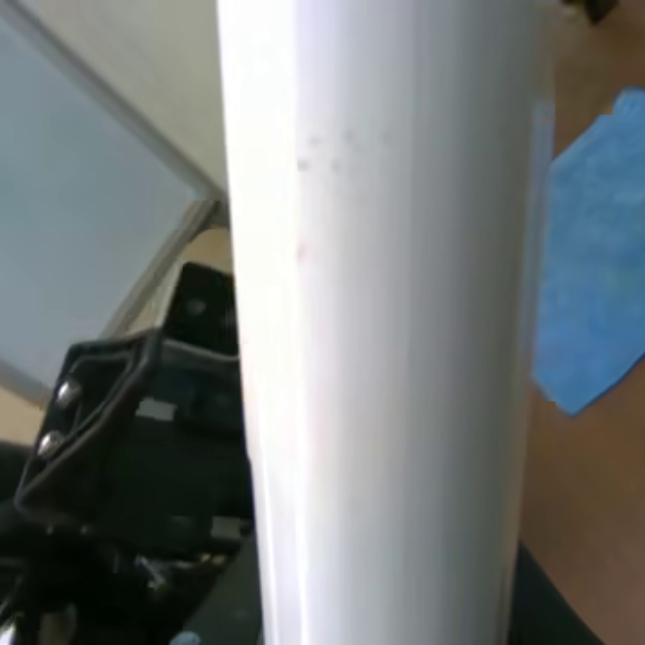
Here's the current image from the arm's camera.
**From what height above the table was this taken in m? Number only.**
0.362

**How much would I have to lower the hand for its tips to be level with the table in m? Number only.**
0.294

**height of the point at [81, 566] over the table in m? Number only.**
0.246

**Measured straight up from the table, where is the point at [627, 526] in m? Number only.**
0.000

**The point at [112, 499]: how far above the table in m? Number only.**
0.282

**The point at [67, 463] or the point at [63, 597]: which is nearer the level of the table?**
point at [63, 597]

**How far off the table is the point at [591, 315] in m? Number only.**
0.000

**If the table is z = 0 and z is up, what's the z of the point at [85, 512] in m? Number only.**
0.289

